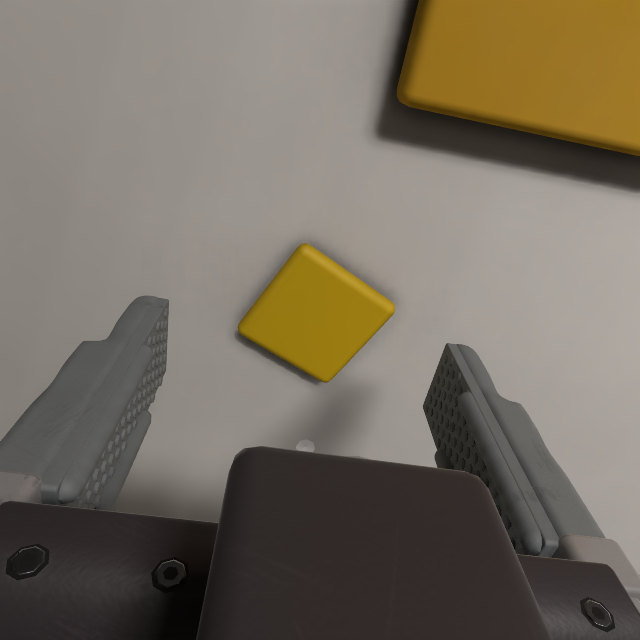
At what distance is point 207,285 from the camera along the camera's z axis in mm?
193

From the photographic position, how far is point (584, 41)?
0.140 meters

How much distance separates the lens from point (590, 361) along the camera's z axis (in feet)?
0.719

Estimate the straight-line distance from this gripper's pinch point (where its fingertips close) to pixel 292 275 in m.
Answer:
0.040

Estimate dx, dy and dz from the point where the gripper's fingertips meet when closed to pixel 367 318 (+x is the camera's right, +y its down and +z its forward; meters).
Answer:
(0.025, -0.013, 0.037)

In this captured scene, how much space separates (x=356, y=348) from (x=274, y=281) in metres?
0.047

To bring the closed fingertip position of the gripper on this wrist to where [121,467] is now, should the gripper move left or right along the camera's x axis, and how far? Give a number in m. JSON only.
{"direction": "left", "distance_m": 0.044}

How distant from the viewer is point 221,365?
0.214m

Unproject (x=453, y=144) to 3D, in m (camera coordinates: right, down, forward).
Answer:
(0.048, -0.063, 0.168)

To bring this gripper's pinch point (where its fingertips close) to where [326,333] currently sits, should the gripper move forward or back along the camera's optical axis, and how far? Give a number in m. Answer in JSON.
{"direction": "forward", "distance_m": 0.040}

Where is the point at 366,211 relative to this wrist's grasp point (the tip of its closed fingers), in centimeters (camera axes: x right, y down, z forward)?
(2.3, -5.4, 2.2)

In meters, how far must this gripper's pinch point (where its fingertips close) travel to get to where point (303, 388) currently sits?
0.068

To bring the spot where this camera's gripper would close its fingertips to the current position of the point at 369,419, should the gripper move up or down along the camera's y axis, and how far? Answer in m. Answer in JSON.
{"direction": "down", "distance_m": 0.037}

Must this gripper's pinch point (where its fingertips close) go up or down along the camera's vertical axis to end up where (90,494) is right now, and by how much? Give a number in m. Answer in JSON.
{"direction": "down", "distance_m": 0.024}

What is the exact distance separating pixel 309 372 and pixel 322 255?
5.5cm

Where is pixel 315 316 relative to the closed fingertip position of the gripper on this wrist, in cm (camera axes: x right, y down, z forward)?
(0.3, -1.4, 3.5)

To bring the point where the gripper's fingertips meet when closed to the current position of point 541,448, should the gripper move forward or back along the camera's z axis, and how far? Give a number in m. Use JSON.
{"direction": "back", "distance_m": 0.042}

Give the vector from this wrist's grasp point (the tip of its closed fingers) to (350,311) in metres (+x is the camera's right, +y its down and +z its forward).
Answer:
(0.018, -0.016, 0.035)

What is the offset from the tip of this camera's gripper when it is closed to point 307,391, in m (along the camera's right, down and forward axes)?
(-0.001, 0.022, 0.065)

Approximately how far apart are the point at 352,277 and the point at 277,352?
47 mm
